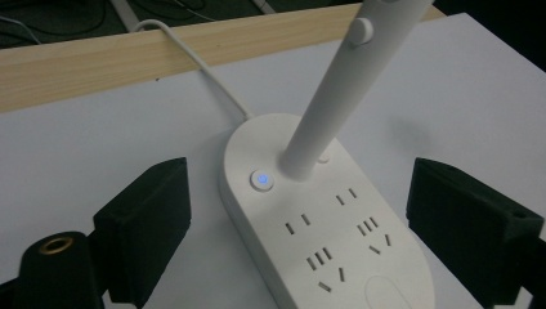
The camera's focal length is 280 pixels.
Estimate depth: the point at (211, 285). Give it in meters.
0.17
Estimate how far the point at (211, 285) lies from the point at (299, 50) in the physical scene. Give it in meters.
0.26
Give me the depth of the point at (282, 71). Give it in meters.
0.30
From where this photo was taken, how far away is the point at (416, 153)? Give it in meters.
0.29
The point at (299, 50) and the point at (204, 107): which is further from the camera?
point at (299, 50)
Depth ordering question: the point at (164, 79) in front of the point at (513, 93) relative to the camera?
yes
